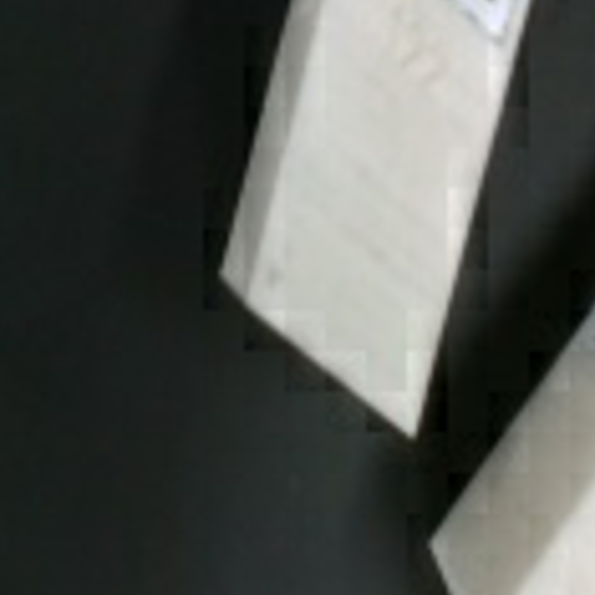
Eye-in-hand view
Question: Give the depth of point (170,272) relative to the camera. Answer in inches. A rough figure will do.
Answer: 6 in

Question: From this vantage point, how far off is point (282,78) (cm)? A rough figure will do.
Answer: 14 cm

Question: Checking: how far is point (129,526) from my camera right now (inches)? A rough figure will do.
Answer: 6 in

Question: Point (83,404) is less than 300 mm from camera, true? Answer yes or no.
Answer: yes

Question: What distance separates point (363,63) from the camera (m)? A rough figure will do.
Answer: 0.12 m

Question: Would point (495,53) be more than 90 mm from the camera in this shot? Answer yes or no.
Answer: yes

